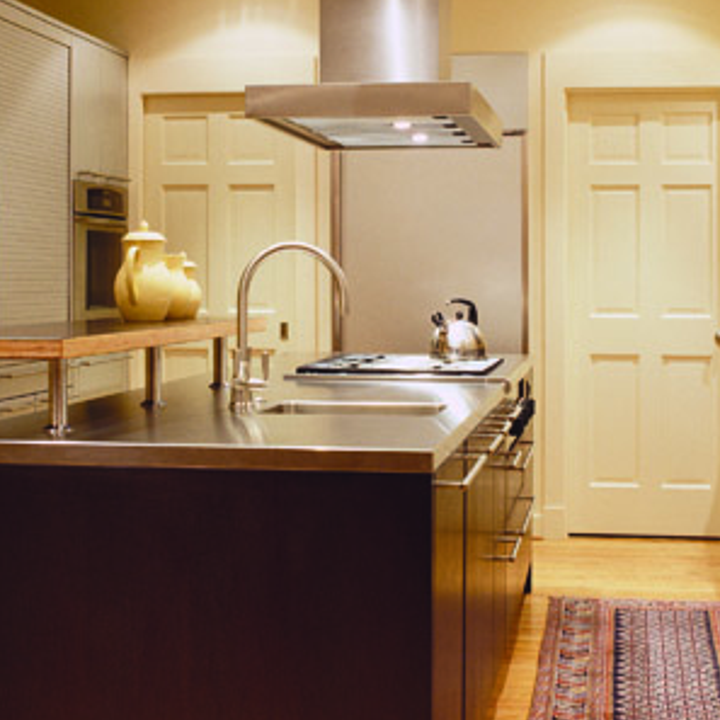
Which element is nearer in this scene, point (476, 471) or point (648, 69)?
point (476, 471)

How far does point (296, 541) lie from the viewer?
2335mm

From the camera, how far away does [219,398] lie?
3426 mm

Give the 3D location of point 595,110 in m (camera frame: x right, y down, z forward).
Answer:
(1.08, -1.15, 6.16)

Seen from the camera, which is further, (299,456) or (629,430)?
(629,430)

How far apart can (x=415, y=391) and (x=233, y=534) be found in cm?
133

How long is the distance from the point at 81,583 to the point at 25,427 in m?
0.38

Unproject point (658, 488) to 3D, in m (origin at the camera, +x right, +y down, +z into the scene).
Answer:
(1.36, 0.58, 6.21)

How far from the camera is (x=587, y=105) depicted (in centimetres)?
615

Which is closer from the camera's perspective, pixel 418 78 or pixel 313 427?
pixel 313 427

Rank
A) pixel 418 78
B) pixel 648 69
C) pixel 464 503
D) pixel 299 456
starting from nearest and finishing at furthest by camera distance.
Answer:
pixel 299 456 → pixel 464 503 → pixel 418 78 → pixel 648 69

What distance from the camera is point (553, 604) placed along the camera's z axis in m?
4.94

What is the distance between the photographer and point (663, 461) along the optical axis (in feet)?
20.3

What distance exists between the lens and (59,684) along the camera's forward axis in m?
2.42

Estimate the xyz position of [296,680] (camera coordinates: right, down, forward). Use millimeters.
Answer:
(-108, 544, 2345)

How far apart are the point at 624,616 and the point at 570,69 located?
100 inches

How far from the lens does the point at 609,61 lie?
6.01 m

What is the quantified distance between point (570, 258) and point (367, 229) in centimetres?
95

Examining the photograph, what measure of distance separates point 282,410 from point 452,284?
294cm

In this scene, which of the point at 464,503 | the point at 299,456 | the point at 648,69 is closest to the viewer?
the point at 299,456

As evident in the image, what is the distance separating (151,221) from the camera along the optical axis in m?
6.46

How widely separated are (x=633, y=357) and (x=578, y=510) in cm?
74

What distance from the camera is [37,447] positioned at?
238 cm
